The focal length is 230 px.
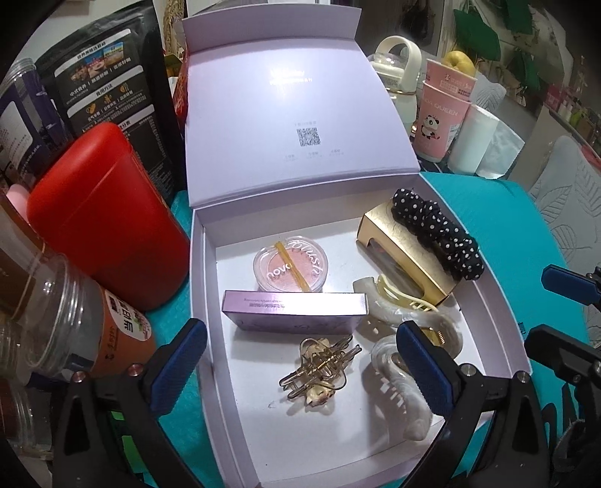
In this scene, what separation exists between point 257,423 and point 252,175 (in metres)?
0.19

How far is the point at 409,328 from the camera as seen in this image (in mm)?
95

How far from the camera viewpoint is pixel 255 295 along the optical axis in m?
0.14

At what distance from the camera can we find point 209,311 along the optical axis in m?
0.15

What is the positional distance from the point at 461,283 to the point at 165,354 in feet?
0.75

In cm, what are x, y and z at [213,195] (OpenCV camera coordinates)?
(-7.0, -4.8, 17.5)

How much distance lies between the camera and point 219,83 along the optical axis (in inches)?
7.10

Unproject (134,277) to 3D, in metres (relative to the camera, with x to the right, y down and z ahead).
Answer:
(-0.127, 0.018, 0.144)

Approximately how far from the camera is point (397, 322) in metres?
0.14

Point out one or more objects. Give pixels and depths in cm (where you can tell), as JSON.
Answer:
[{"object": "purple carton", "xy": [296, 311], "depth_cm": 13.1}, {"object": "gold box", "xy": [406, 247], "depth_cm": 17.2}, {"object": "black dotted scrunchie", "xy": [435, 233], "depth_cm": 15.8}, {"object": "black pouch", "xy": [109, 78]}, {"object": "red canister", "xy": [105, 222], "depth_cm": 10.7}, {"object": "open lilac box", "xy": [210, 285], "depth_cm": 17.6}]

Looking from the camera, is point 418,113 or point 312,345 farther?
point 418,113

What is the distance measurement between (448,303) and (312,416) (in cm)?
15.6

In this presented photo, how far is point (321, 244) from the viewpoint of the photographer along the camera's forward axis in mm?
219

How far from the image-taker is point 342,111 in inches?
7.63

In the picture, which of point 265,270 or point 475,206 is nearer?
point 265,270

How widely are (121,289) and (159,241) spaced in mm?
51

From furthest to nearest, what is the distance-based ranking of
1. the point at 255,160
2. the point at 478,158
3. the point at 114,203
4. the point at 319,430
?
the point at 478,158 > the point at 255,160 > the point at 319,430 > the point at 114,203

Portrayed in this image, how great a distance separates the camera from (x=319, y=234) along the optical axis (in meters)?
0.23
